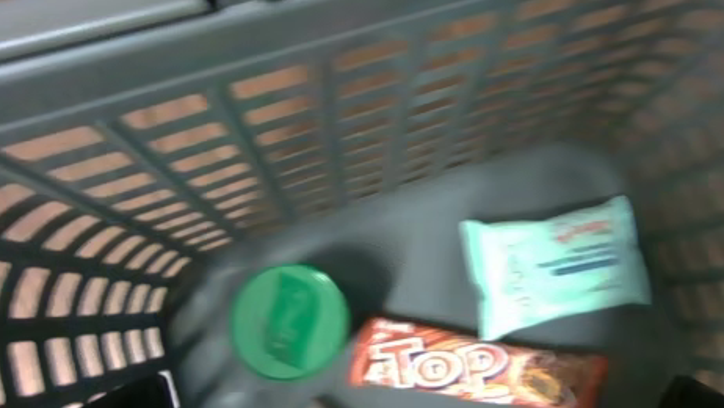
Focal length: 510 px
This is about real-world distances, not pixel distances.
The estimated distance from the point at (144, 256) to the point at (143, 27) is one hundred ninety-three millimetres.
For the point at (215, 203) versus the point at (574, 206), closer to the camera is the point at (215, 203).
The camera sees the point at (143, 27) at a depth of one hundred forty-three millimetres.
From the camera, the point at (351, 320) is more distant than the point at (144, 256) by sixty millimetres.
The distance of the point at (36, 314) from the point at (215, 203) is about ninety-two millimetres.
The z-distance from the camera to the point at (644, 107) is three hundred twenty-four millimetres.
The estimated depth of the point at (36, 314) from the camera is two hundred thirty-seven millimetres.
